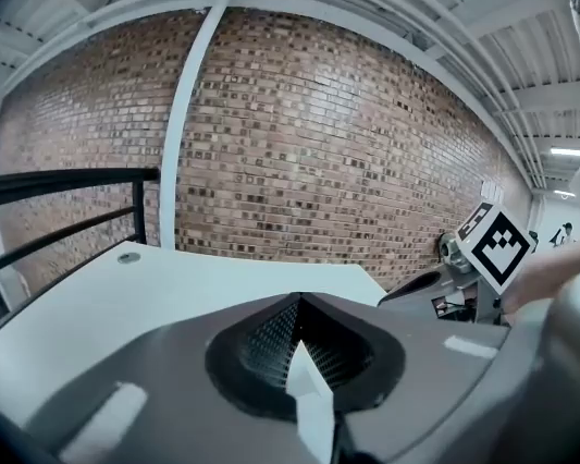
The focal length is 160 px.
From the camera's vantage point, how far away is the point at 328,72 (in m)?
0.837

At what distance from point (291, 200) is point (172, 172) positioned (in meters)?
0.770

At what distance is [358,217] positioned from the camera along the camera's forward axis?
1.220 m

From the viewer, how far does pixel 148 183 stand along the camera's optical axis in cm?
93.3

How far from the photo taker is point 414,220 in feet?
4.306

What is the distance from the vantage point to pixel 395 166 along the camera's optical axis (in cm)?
112.4

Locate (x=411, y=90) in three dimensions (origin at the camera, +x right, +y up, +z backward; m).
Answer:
(1.069, 1.226, -0.915)

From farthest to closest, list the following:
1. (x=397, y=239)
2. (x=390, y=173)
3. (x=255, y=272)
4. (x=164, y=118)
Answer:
(x=397, y=239)
(x=390, y=173)
(x=164, y=118)
(x=255, y=272)

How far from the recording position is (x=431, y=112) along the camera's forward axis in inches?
39.12

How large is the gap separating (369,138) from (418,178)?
0.624m

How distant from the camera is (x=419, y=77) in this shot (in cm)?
86.9

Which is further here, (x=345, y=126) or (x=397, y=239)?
(x=397, y=239)

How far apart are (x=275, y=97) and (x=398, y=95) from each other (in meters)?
1.039

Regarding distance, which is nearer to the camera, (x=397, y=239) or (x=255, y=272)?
(x=255, y=272)

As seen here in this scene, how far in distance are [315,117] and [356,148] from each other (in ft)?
1.237

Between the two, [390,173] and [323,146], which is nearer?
[323,146]

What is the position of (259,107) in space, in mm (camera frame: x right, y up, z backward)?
(-210, 799, -885)

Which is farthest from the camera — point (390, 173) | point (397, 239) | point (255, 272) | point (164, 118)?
point (397, 239)

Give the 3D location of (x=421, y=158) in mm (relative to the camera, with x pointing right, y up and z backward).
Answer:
(1183, 640, -1127)

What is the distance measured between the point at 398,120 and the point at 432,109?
527mm

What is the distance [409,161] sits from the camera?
1125 millimetres

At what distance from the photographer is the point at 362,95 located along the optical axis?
0.914 m

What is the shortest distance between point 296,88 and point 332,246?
118.7cm
